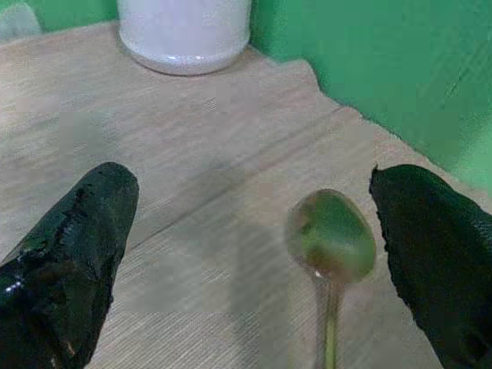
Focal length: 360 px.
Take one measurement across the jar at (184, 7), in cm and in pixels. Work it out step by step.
True span ≈ 10.0 cm
Opposite edges: (119, 7), (250, 7)
Apparent span = 250 - 119 = 131 px
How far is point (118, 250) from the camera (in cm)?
8.6
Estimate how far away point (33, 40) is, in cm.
29.8
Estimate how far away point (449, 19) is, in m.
0.183
